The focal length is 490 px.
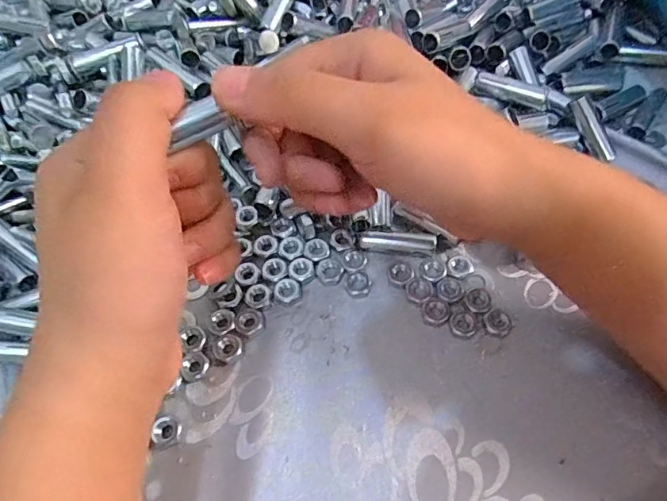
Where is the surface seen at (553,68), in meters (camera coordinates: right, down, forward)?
(0.138, -0.113, 0.306)

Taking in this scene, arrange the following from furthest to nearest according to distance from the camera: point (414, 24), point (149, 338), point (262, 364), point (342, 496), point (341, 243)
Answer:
point (414, 24) > point (341, 243) > point (262, 364) > point (342, 496) > point (149, 338)

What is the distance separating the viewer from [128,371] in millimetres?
146

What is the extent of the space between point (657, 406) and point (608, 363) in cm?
2.6

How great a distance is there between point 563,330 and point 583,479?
67mm

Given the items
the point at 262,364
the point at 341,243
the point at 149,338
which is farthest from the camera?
the point at 341,243

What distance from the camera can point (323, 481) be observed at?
204 mm

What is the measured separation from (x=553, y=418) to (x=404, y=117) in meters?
0.150

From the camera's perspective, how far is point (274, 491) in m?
0.203

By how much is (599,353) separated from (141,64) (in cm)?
28.9

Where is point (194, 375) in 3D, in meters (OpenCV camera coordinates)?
(-0.066, 0.060, 0.231)

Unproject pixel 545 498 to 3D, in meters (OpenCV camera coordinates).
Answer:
(0.088, 0.103, 0.192)

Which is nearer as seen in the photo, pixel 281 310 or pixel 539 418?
pixel 539 418

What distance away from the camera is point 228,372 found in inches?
9.14

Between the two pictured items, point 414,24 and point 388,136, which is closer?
point 388,136

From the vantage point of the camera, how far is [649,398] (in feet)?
0.678

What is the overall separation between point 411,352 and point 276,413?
0.227 ft

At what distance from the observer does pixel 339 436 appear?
213 millimetres

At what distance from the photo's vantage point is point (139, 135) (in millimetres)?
149

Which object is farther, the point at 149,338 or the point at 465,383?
the point at 465,383

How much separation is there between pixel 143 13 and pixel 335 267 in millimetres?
218

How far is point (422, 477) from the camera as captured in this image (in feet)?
0.659

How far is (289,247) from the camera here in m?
0.261
